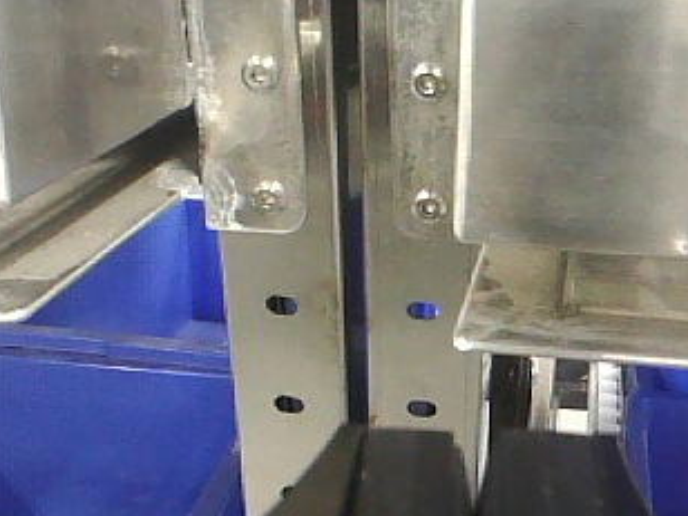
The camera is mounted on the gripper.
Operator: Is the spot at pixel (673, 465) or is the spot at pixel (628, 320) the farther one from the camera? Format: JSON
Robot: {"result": "spot at pixel (673, 465)"}
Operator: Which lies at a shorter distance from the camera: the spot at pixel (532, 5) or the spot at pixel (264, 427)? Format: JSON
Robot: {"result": "spot at pixel (532, 5)"}
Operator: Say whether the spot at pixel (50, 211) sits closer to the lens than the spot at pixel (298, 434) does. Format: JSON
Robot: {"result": true}
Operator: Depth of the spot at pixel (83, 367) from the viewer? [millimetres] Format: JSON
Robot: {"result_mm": 942}
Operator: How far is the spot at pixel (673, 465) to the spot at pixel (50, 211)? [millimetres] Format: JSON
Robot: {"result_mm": 762}
